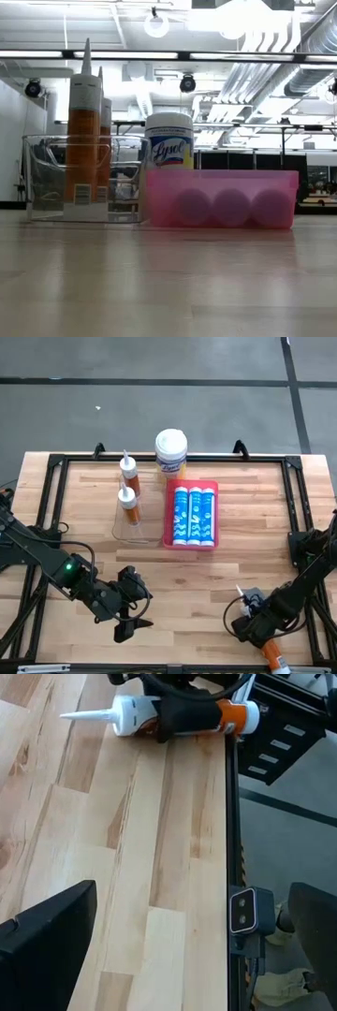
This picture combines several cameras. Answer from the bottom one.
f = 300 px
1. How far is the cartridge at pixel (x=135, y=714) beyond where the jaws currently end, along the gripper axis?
approx. 31.5 cm
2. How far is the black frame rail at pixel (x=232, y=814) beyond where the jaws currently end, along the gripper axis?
approx. 32.4 cm
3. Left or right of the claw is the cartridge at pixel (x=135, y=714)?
left
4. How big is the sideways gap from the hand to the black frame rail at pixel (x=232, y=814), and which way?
right by 7.4 cm
